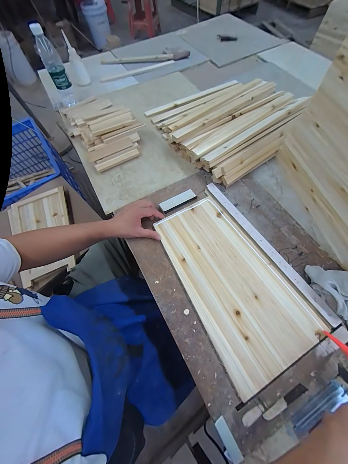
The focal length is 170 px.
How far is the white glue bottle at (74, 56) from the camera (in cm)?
76.9
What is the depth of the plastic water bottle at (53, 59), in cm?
66.5
